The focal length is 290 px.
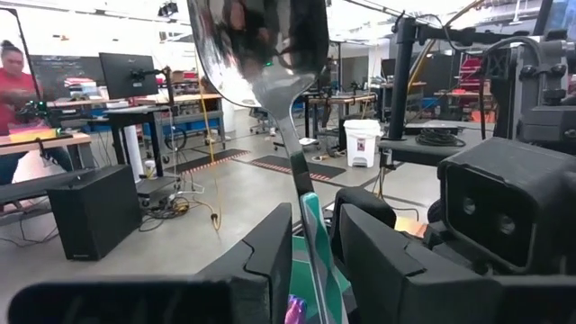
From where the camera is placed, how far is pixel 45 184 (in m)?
2.089

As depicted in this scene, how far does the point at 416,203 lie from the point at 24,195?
3.142m

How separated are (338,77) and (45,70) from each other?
168.39 inches

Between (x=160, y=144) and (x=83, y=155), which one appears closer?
(x=83, y=155)

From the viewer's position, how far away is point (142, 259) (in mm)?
2110

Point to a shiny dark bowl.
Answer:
[256,49]

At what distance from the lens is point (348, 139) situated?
151.42 inches

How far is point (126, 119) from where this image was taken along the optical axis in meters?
2.992

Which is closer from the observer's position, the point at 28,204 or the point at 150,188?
the point at 28,204

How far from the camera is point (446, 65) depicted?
4995 mm

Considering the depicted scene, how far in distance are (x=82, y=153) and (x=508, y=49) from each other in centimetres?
289.7

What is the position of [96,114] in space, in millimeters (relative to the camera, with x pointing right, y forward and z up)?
(-1976, 2944, 508)

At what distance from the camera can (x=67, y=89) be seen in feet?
12.315

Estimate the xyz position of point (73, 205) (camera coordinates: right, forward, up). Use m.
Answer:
(-1.501, 1.993, -0.283)

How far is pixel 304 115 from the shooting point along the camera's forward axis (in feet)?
16.255

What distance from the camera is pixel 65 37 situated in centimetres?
389.9

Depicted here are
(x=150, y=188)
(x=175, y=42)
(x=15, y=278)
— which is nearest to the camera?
(x=15, y=278)

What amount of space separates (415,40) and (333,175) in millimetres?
2785
